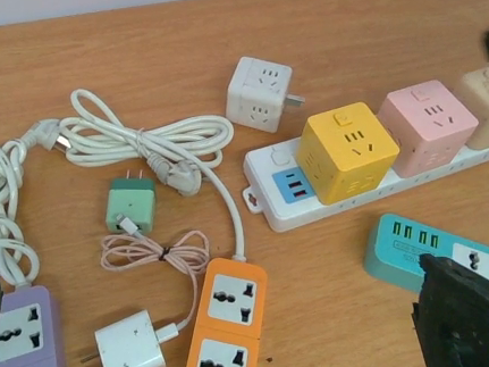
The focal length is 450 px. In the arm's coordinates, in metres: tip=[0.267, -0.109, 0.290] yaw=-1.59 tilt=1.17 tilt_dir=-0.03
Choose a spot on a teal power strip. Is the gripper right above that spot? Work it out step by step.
Teal power strip: pixel (398, 240)
Where the gripper would land: below the image
Offset right in the image ≈ 0.168 m
Offset up in the image ≈ 0.138 m
Image right, in the arm's axes = (cos(yaw), sin(yaw)) = (cos(-1.59), sin(-1.59)) = (-0.019, -1.000)
Image up, in the arm's axes = (-sin(yaw), cos(yaw)) = (1.000, -0.019)
Move = offset right · image right + offset up · image up = 0.168 · (-0.019, -1.000) + 0.138 · (1.000, -0.019) = (0.135, -0.171) m
Goal = tip + move = (0.267, -0.109) + (0.135, -0.171) = (0.402, -0.280) m
Length of the move = √(0.135² + (-0.171)²) = 0.218 m
Lined up (within 0.02 m)? 0.218 ≥ 0.02, so no
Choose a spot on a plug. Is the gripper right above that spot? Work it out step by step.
Plug: pixel (128, 353)
Where the gripper would land: below the image
Offset right in the image ≈ -0.049 m
Offset up in the image ≈ 0.047 m
Image right, in the arm's axes = (cos(yaw), sin(yaw)) = (cos(-1.59), sin(-1.59)) = (-0.019, -1.000)
Image up, in the arm's axes = (-sin(yaw), cos(yaw)) = (1.000, -0.019)
Move = offset right · image right + offset up · image up = -0.049 · (-0.019, -1.000) + 0.047 · (1.000, -0.019) = (0.048, 0.048) m
Goal = tip + move = (0.267, -0.109) + (0.048, 0.048) = (0.315, -0.061) m
Length of the move = √(0.048² + 0.048²) = 0.068 m
Lined up (within 0.02 m)? 0.068 ≥ 0.02, so no
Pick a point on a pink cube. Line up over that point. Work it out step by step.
Pink cube: pixel (426, 119)
Where the gripper would land: below the image
Offset right in the image ≈ 0.193 m
Offset up in the image ≈ 0.221 m
Image right, in the arm's axes = (cos(yaw), sin(yaw)) = (cos(-1.59), sin(-1.59)) = (-0.019, -1.000)
Image up, in the arm's axes = (-sin(yaw), cos(yaw)) = (1.000, -0.019)
Move = offset right · image right + offset up · image up = 0.193 · (-0.019, -1.000) + 0.221 · (1.000, -0.019) = (0.217, -0.197) m
Goal = tip + move = (0.267, -0.109) + (0.217, -0.197) = (0.484, -0.306) m
Length of the move = √(0.217² + (-0.197)²) = 0.293 m
Lined up to begin with (within 0.02 m)? 0.293 ≥ 0.02, so no
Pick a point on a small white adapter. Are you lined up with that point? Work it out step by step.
Small white adapter: pixel (259, 94)
Where the gripper would land: below the image
Offset right in the image ≈ 0.057 m
Offset up in the image ≈ 0.279 m
Image right, in the arm's axes = (cos(yaw), sin(yaw)) = (cos(-1.59), sin(-1.59)) = (-0.019, -1.000)
Image up, in the arm's axes = (-sin(yaw), cos(yaw)) = (1.000, -0.019)
Move = offset right · image right + offset up · image up = 0.057 · (-0.019, -1.000) + 0.279 · (1.000, -0.019) = (0.278, -0.062) m
Goal = tip + move = (0.267, -0.109) + (0.278, -0.062) = (0.545, -0.171) m
Length of the move = √(0.278² + (-0.062)²) = 0.285 m
Lined up (within 0.02 m)? 0.285 ≥ 0.02, so no
